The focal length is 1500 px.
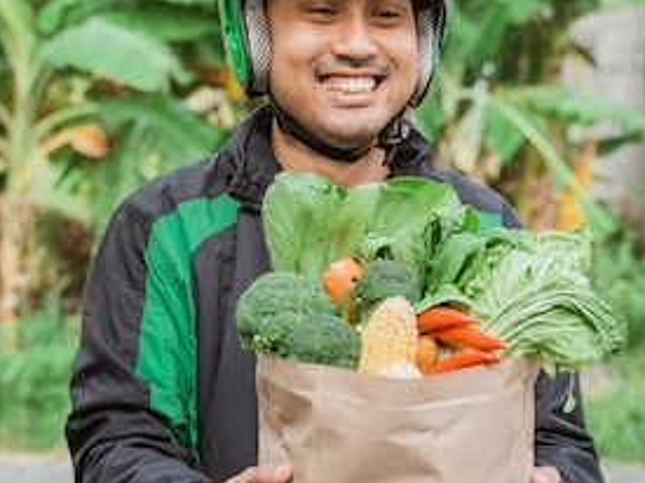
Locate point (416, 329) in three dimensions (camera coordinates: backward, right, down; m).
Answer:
(-1.64, 0.10, 0.10)

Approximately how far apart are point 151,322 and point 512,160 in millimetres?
6161

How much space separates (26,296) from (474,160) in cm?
258

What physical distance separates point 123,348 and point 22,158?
6.00 m

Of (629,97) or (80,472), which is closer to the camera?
(80,472)

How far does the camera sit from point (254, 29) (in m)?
2.16

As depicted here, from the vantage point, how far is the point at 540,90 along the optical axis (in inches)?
286

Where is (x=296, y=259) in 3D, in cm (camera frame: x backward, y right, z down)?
(-182, -3, 2)

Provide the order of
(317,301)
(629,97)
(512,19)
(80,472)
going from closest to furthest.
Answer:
(317,301) → (80,472) → (512,19) → (629,97)

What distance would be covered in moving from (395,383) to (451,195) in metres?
0.38

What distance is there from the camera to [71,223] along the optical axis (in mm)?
8818

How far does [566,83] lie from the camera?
9209mm

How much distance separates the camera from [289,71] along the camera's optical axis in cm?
211

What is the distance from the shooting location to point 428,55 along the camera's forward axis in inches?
87.6

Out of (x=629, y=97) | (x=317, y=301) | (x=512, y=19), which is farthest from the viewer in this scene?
(x=629, y=97)

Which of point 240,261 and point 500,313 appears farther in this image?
point 240,261

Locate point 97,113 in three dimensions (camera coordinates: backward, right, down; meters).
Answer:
(-7.70, -1.16, -0.66)

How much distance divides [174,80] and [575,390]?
241 inches

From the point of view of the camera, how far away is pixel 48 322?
8.19m

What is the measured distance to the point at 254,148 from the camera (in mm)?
2119

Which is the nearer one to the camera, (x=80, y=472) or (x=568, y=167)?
(x=80, y=472)

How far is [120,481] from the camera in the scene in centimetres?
184

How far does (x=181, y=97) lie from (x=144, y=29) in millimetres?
859
